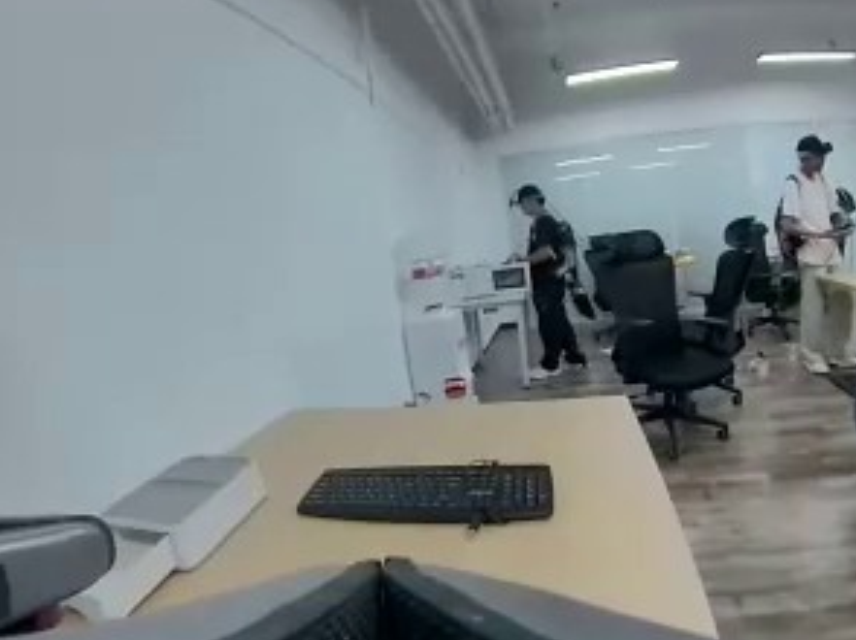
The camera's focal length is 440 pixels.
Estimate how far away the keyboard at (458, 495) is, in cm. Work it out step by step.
Real size ≈ 42.8 cm
Endpoints: (300, 502), (551, 491)
Size in pixels = √((551 − 300)² + (502 − 491)²) = 251 px
Distance = focal length × real size / size in pixels = 440 × 42.8 / 251 = 75.0 cm
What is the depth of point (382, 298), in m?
2.156
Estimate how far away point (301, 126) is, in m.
1.575
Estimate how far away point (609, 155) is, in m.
4.398
